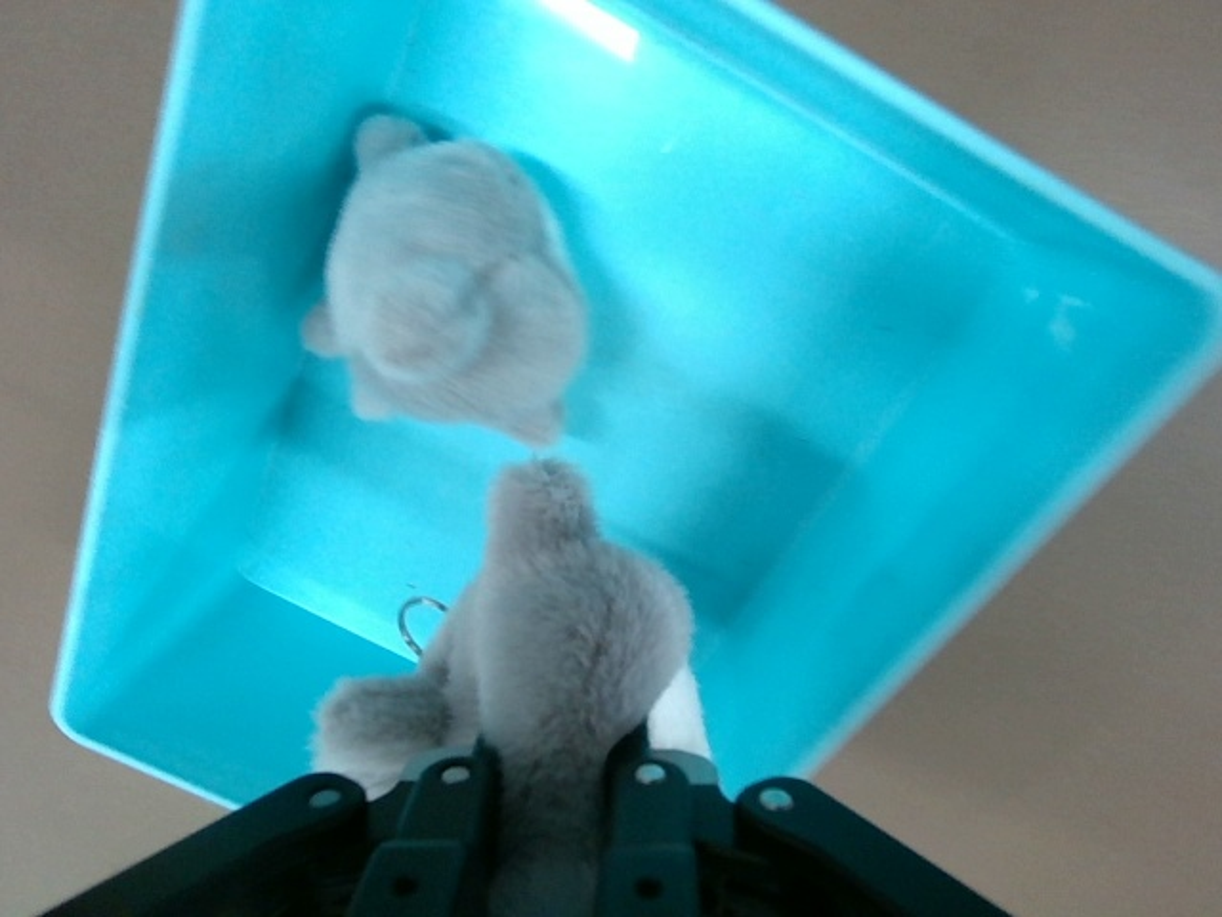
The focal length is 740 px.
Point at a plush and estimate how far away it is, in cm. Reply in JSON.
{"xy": [451, 310], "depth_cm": 19.6}
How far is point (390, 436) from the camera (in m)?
0.318
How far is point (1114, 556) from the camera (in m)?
0.304
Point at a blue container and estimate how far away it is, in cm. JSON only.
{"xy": [884, 348], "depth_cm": 27.6}
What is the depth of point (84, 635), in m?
0.261
